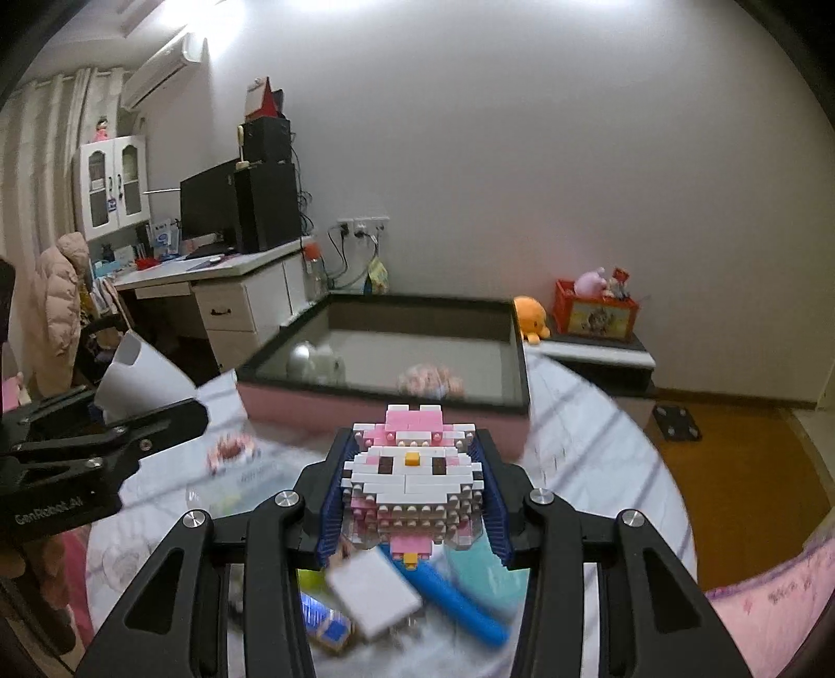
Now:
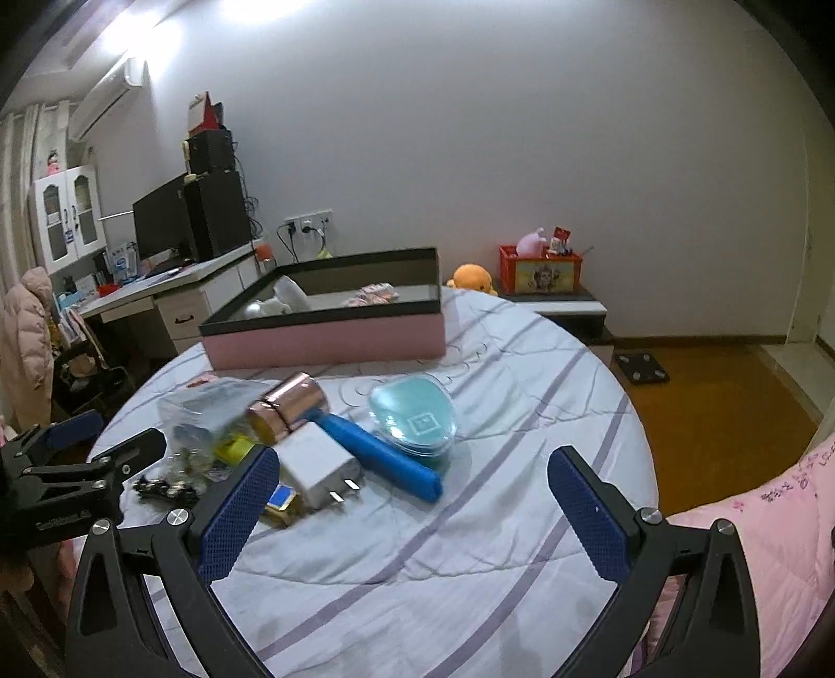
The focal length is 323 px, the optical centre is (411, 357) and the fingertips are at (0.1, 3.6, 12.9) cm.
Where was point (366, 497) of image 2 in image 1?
[427, 638]
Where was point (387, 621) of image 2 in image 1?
out of view
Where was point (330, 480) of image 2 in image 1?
[392, 622]
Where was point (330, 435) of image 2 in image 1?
[393, 568]
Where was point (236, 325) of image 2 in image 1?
[280, 383]
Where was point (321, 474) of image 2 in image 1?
[384, 617]
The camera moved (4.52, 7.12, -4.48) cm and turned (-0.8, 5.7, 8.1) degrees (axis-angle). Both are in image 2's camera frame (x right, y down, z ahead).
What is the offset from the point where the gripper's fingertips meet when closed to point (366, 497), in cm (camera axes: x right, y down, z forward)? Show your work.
In image 1: (427, 638)
Lens distortion: too large to triangulate
Depth ≈ 17.9 cm
Right of the camera ≈ -2.7 cm
Down from the camera ≈ 8.4 cm
From the fingertips = (right, down, depth) - fingertips = (-2.7, 8.4, 17.9) - (0.1, 3.6, 12.9) = (-2.8, 4.8, 5.0) cm
Would the fingertips close on that exact spot? no
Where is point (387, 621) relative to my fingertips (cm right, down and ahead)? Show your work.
In image 1: out of view, so can't triangulate
Depth ≈ 11.1 cm
Right of the camera ≈ -1.1 cm
Down from the camera ≈ 12.1 cm
From the fingertips = (right, down, depth) - fingertips = (-1.1, 12.1, 11.1) - (0.1, 3.6, 12.9) = (-1.2, 8.5, -1.8) cm
Would the fingertips close on that exact spot? no
